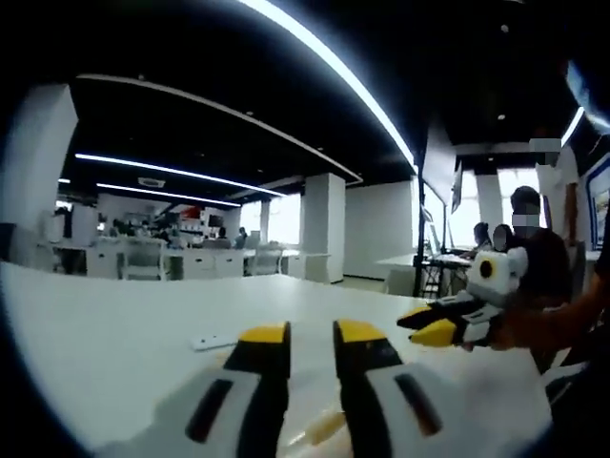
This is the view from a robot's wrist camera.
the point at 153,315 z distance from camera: 0.37 m
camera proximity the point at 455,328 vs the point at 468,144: the point at 455,328
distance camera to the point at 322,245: 4.50 m
